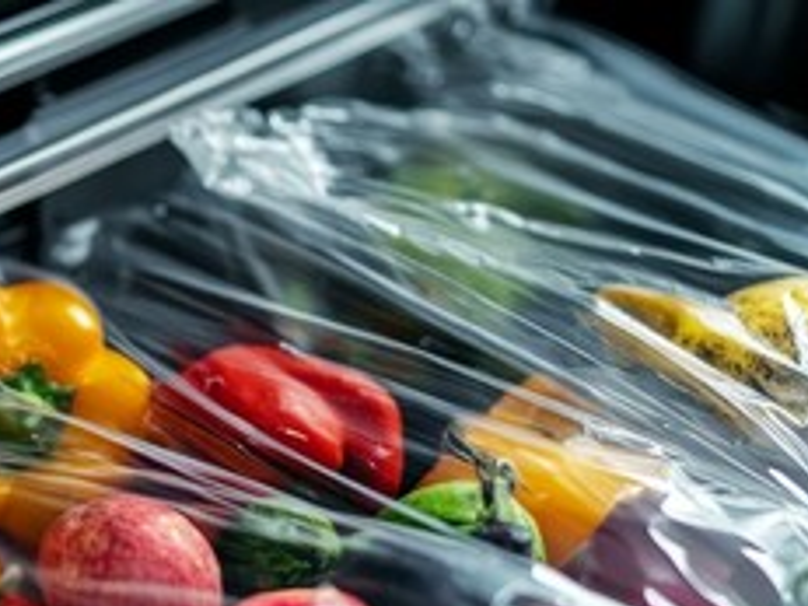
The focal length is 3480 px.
In the actual world, the red radish at (131, 569) is how far from the red bell pepper at (285, 415) (millimetres)? 98
